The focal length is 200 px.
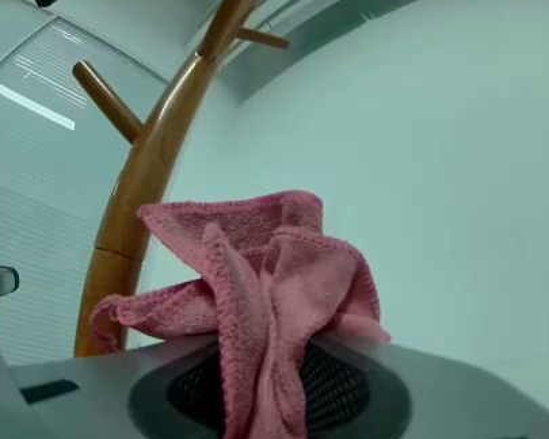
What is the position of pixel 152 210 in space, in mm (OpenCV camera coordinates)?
(-62, -5, 95)

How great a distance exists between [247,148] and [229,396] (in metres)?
1.101

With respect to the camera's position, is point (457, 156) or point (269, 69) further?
point (269, 69)

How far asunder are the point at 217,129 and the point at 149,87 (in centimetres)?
45.5

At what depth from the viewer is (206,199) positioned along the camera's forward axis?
1.066m

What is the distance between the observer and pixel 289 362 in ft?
0.267

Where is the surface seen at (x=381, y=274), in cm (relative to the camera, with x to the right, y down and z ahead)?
(26.2, 13.3, 45.6)

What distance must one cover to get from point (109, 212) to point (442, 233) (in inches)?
22.03

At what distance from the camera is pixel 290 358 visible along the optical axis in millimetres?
82

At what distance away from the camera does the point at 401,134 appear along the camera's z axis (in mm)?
523

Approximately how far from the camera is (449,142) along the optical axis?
16.55 inches

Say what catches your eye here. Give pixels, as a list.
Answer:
- crumpled pink cloth (259, 275)

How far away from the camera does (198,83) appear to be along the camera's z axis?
0.143 metres

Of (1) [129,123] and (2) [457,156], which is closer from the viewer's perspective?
(1) [129,123]

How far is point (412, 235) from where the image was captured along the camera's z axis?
435mm

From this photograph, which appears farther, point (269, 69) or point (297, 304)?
point (269, 69)

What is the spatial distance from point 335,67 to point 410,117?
516mm

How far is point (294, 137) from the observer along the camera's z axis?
0.836 m
